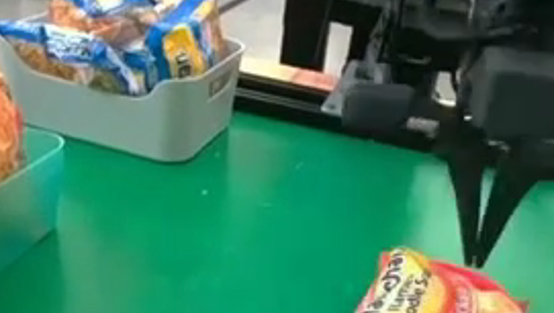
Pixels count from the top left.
Operator: Looking at this photo, what's the depth of pixel (x=407, y=115) in cm? Round it. Digits only.
Robot: 37
Operator: Looking at this photo, what's the depth of pixel (x=133, y=226) in cm? Round it. Digits only.
Robot: 50
Operator: Looking at this photo, what's the depth of pixel (x=262, y=131) in cm? Round it. Digits only.
Robot: 67
Operator: Looking at this photo, what's the depth of pixel (x=311, y=131) in cm? Round it. Digits only.
Robot: 68
Operator: Looking at this photo, what's the depth of pixel (x=27, y=248) in cm? Round it. Digits only.
Robot: 46
Operator: Looking at this photo, what's the depth of pixel (x=238, y=17) in cm? Round it. Digits only.
Robot: 373
Operator: Let me know the depth of pixel (x=528, y=213). I need it in cm. Round it. Digits only.
Robot: 58
Operator: Between pixel (x=311, y=131) and pixel (x=528, y=213), how far is it in cm? Round it. Digits only.
Robot: 23
